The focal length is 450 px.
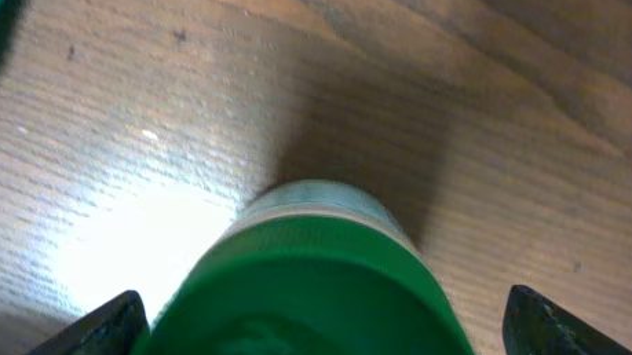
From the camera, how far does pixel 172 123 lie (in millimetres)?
155

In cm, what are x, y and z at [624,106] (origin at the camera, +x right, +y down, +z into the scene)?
(11.2, -2.6, 15.9)

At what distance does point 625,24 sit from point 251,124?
0.453 feet

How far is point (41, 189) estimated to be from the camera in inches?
6.14

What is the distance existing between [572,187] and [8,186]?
20.1cm

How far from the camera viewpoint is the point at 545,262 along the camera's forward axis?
165mm

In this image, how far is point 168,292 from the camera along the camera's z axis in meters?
0.162

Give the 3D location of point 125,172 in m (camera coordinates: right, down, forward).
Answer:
(-0.067, -0.002, 0.156)

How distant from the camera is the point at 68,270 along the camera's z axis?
160 millimetres

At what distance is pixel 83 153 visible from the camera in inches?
6.10

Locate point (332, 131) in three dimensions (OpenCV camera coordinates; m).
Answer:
(0.006, -0.016, 0.157)

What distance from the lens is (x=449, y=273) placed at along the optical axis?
0.164 metres

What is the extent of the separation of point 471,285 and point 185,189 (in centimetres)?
11.0

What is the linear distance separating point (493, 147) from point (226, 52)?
0.100 m

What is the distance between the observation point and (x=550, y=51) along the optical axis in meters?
0.156

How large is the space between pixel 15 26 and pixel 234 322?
0.453 ft

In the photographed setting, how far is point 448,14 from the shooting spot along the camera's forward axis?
0.154m

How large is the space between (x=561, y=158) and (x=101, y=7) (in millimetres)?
170
